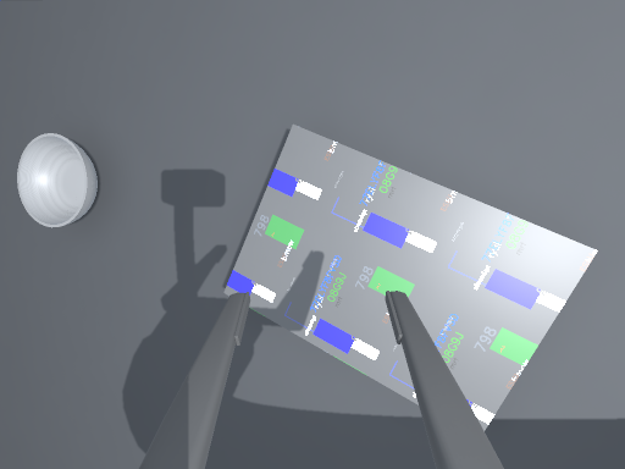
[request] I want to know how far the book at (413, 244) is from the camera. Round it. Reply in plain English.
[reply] 0.24 m.
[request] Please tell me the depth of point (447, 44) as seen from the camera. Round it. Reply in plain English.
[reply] Its depth is about 0.25 m.
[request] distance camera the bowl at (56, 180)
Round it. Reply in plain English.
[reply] 0.35 m or so.
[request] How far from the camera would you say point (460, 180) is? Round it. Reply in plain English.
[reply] Its depth is about 0.25 m.
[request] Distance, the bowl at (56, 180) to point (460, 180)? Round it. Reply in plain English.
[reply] 0.43 m
